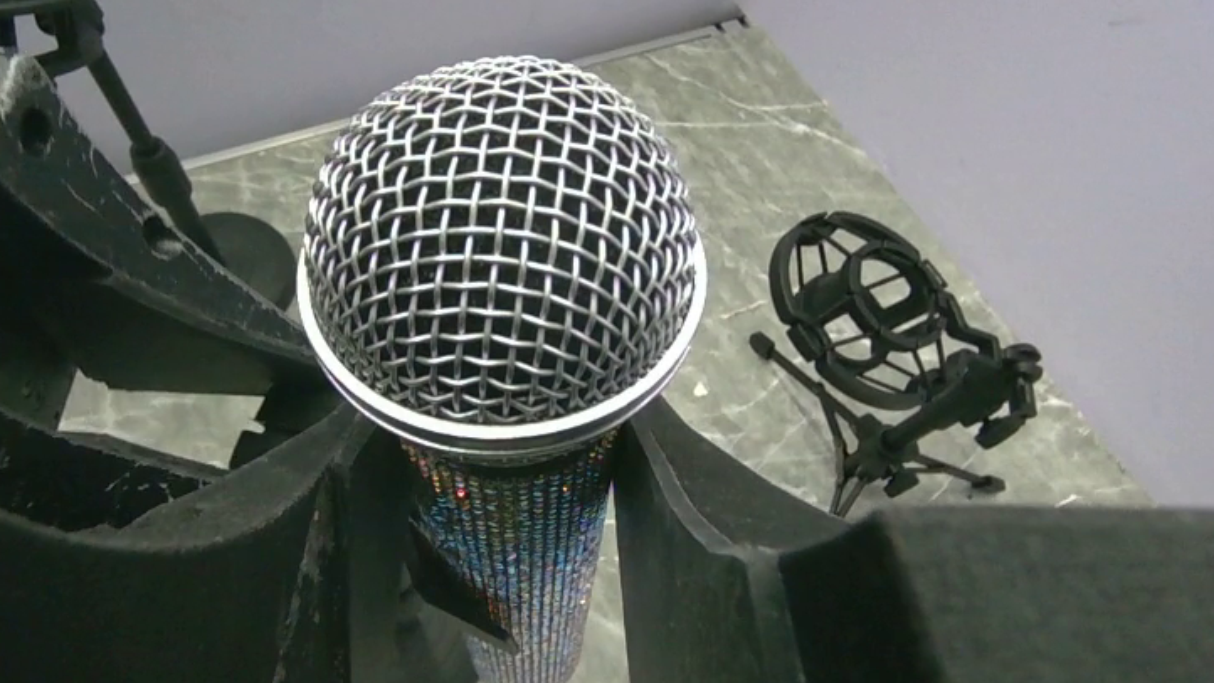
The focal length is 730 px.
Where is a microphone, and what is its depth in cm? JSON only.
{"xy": [501, 268], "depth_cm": 7.9}
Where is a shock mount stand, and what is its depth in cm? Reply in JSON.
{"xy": [888, 325], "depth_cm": 32.7}
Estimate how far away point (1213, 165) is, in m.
0.440
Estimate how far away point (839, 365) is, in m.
0.314
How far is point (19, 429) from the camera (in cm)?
10.6
